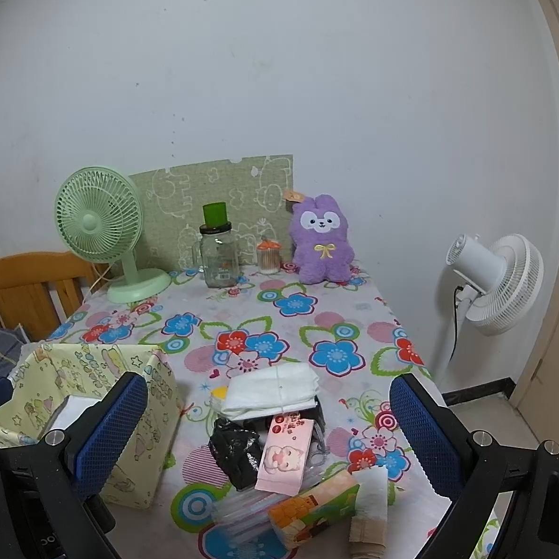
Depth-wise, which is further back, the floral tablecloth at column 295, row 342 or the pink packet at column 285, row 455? The floral tablecloth
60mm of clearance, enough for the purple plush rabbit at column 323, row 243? No
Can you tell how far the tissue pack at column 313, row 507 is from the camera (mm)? 171mm
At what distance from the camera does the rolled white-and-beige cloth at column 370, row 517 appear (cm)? 18.3cm
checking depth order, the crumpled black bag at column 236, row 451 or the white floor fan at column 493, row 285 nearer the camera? The crumpled black bag
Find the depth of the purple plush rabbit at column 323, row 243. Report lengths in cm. 63.0cm
